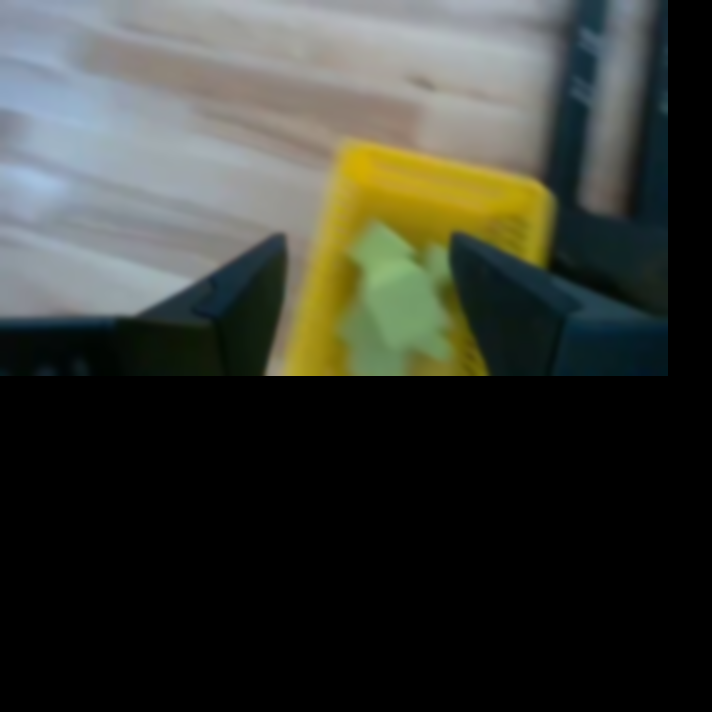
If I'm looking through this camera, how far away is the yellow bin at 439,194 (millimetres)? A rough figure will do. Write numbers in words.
two hundred twenty millimetres
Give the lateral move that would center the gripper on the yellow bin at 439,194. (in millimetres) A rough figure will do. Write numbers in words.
fifty-two millimetres right
